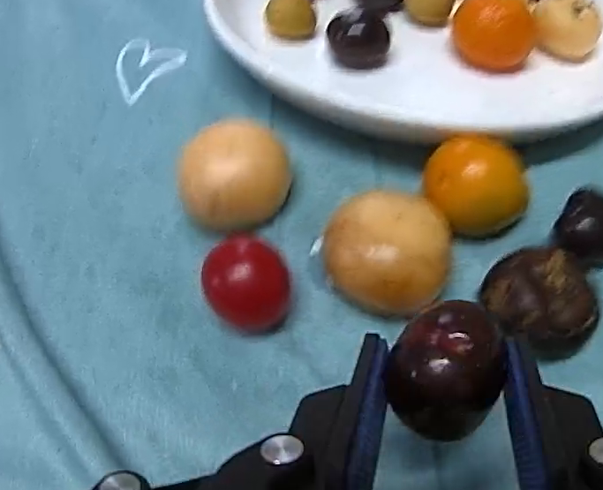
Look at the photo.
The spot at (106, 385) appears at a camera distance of eighteen centimetres.
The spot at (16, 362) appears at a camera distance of eighteen centimetres.
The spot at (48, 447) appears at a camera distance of sixteen centimetres.
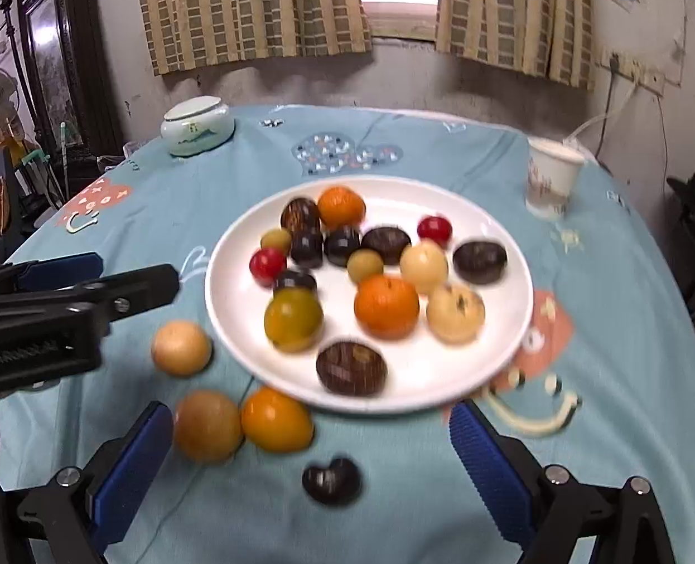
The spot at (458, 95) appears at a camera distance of ninety-four centimetres.
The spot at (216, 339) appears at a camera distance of twenty-five centimetres.
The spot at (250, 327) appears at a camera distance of twenty-four centimetres.
